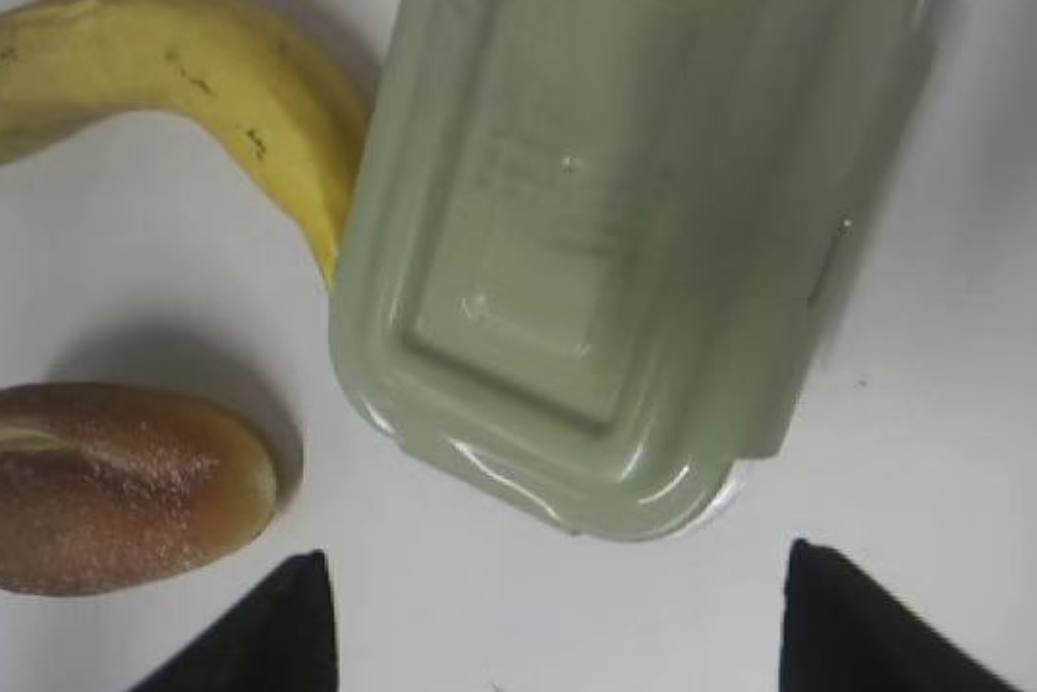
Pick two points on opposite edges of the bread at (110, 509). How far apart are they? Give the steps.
True size ~ 6.0 cm
Edges: (110, 385), (110, 590)
Size in the image = 590 - 385 = 205 px
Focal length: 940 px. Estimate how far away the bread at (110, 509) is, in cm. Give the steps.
Distance from the camera = focal length * true size / size in the image = 940 * 6.0 / 205 = 27.5 cm
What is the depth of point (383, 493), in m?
0.292
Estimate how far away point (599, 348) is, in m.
0.200
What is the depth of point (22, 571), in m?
0.266
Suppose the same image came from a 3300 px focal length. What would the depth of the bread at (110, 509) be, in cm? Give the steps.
Distance from the camera = focal length * true size / size in the image = 3300 * 6.0 / 205 = 96.6 cm
